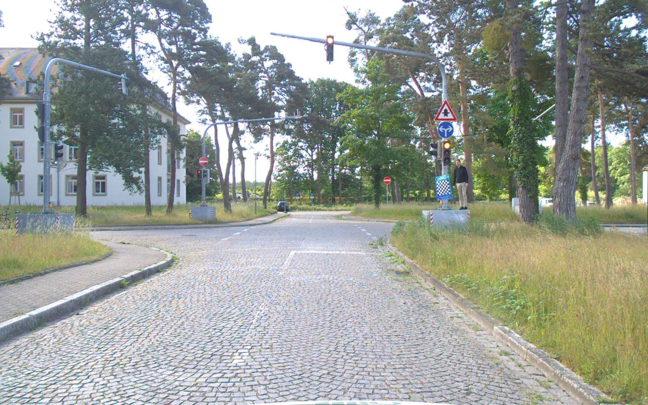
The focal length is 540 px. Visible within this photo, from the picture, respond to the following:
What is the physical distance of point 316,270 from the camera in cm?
1185

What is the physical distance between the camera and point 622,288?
5807 mm

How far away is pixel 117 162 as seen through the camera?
30594 millimetres

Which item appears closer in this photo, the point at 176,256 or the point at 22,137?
the point at 176,256

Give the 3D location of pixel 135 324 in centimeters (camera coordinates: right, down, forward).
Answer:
(-249, 153, 699)

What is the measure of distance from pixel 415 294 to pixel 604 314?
4406 millimetres

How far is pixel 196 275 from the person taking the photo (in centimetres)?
1164

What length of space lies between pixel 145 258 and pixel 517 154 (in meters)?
13.5

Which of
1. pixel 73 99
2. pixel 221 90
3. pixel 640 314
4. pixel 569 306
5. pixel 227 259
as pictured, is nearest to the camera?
pixel 640 314

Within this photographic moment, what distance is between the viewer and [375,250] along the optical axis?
58.0ft

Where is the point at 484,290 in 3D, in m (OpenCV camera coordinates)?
(2.18, 1.22, 7.67)

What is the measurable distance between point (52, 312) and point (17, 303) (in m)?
0.69

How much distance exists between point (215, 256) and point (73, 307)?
7.41 meters

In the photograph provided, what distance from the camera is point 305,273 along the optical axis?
37.7 feet

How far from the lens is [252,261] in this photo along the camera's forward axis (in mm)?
14012

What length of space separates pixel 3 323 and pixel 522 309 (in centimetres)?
650

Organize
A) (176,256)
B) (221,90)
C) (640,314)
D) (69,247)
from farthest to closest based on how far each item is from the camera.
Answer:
(221,90) > (176,256) > (69,247) > (640,314)

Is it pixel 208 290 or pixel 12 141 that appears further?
pixel 12 141

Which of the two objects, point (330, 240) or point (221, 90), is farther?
point (221, 90)

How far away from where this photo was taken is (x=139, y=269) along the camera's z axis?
39.3ft

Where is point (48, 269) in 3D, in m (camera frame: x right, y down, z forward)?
(-5.72, 1.37, 11.12)

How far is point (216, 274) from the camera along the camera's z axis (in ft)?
37.8

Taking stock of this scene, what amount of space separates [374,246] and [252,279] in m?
8.58
